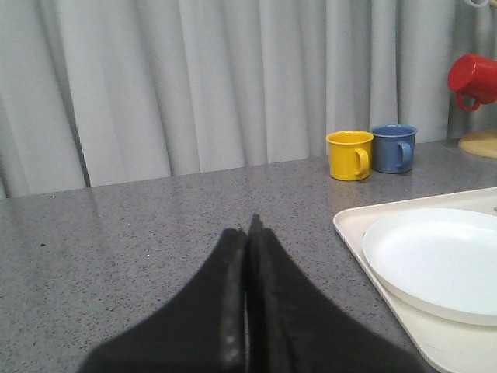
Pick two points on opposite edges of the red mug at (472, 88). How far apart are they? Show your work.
Physical size ≈ 10.2 cm
Edges: (472, 54), (472, 110)
Size in pixels = 110 - 54 = 56 px
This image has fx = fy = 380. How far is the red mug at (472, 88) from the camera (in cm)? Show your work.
Distance = focal length * physical size / size in pixels = 380 * 10.2 / 56 = 69.2 cm
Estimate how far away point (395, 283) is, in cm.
38.4
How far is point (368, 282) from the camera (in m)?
0.395
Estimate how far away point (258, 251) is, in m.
0.103
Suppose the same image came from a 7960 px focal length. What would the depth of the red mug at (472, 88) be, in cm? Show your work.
Distance = focal length * physical size / size in pixels = 7960 * 10.2 / 56 = 1449.9 cm
